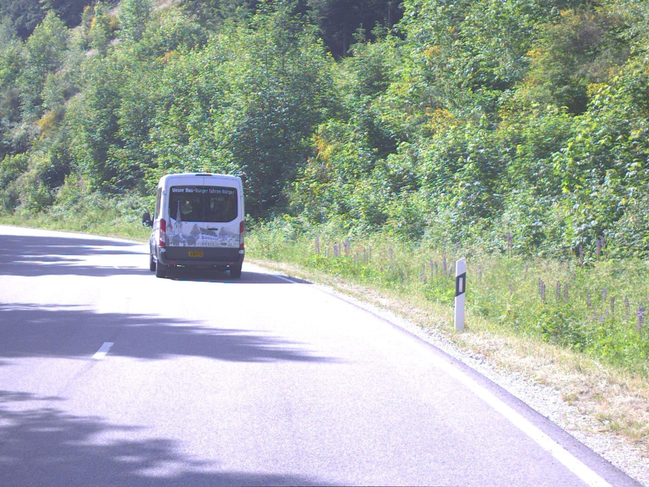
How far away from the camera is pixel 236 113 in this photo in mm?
60037

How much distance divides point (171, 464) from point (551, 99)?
3210 centimetres

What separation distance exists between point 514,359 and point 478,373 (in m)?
0.78

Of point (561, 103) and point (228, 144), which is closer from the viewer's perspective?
point (561, 103)

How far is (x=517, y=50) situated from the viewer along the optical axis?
43.5 meters

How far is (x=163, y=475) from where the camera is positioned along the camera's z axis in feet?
27.6

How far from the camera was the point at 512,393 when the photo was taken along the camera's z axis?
12.2 meters

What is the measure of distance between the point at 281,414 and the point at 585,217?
53.2 feet

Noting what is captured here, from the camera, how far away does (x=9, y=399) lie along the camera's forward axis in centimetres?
1172

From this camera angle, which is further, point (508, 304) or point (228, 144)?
point (228, 144)

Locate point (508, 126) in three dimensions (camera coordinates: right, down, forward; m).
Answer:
(5.66, -3.57, 42.74)

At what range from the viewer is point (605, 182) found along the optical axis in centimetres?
2730

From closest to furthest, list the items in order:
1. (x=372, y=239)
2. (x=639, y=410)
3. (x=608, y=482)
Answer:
(x=608, y=482) → (x=639, y=410) → (x=372, y=239)

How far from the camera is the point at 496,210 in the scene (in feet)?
116

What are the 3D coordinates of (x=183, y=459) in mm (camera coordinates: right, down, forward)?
(-903, 1366, 8880)

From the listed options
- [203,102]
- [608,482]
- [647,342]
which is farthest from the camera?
[203,102]

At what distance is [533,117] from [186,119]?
2908cm

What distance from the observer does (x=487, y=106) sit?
45.1 meters

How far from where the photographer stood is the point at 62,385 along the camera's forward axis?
1280 centimetres

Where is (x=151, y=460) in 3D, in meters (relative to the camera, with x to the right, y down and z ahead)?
(-1.10, 1.37, 8.90)

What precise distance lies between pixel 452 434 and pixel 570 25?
29235 millimetres

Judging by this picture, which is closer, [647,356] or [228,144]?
[647,356]

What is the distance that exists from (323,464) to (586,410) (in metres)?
3.11
